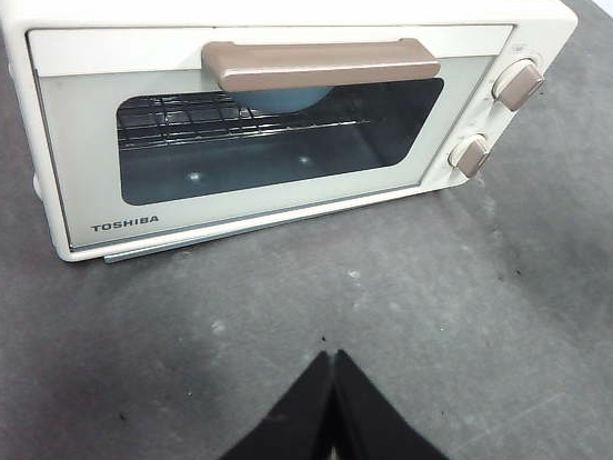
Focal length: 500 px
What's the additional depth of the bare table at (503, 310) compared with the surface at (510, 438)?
7.6 cm.
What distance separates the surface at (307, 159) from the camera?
37.7 cm.
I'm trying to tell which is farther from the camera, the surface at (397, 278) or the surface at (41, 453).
The surface at (397, 278).
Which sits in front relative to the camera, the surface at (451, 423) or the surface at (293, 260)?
The surface at (451, 423).
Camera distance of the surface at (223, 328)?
37.4 cm.
